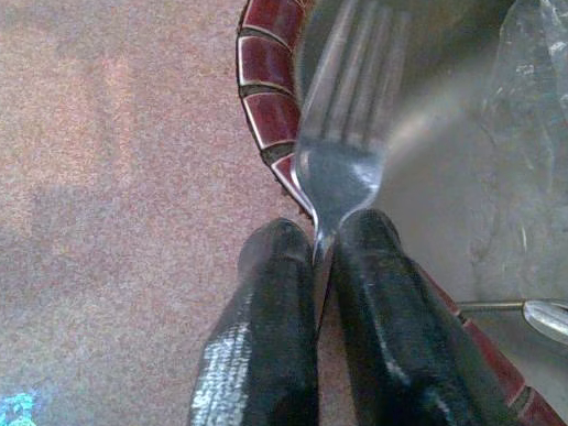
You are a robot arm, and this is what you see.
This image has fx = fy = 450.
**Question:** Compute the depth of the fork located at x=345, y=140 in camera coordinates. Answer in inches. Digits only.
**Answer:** 4.6

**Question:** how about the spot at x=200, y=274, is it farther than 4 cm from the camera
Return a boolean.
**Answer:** True

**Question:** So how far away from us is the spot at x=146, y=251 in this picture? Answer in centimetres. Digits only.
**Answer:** 10.5

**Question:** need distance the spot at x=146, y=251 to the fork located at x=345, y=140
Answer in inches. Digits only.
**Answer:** 2.3

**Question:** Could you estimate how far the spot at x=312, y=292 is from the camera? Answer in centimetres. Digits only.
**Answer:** 7.7

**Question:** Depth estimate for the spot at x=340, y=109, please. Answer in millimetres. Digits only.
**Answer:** 121

